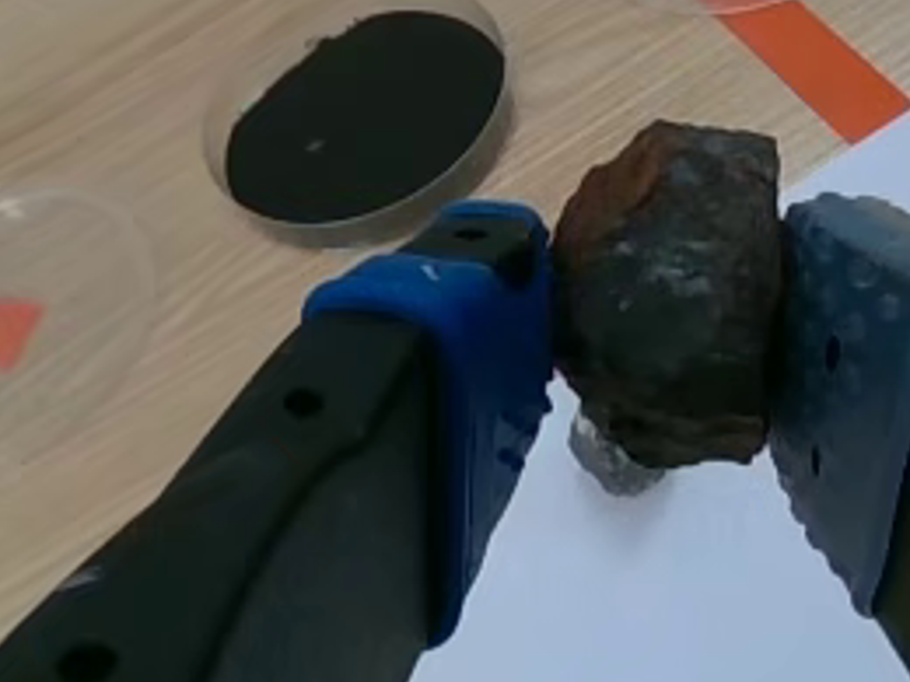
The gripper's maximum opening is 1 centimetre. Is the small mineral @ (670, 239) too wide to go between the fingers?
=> yes
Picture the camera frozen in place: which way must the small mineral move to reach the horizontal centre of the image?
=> left
